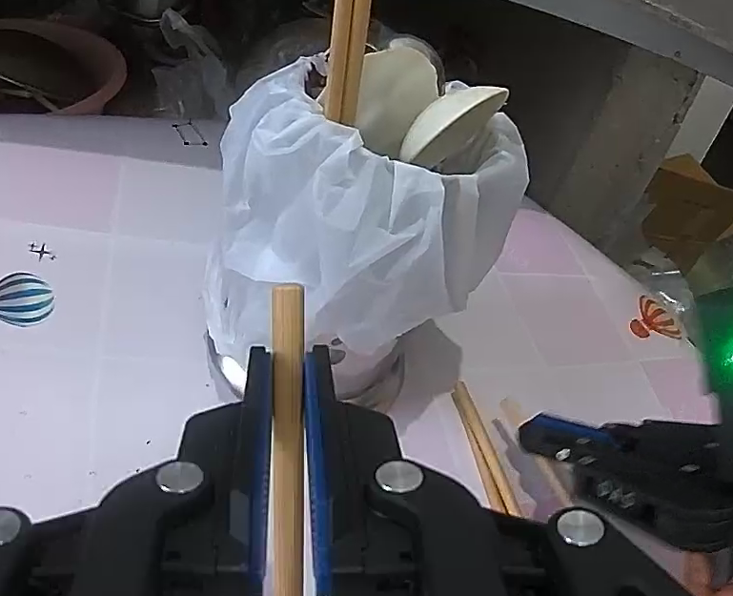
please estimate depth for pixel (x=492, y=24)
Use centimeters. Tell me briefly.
Maybe 69.0 cm.

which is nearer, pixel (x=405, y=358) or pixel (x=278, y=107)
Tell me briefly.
Pixel (x=278, y=107) is closest.

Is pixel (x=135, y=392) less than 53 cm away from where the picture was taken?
Yes.

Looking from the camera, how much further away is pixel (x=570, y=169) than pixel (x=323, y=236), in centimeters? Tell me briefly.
36.1 cm farther.

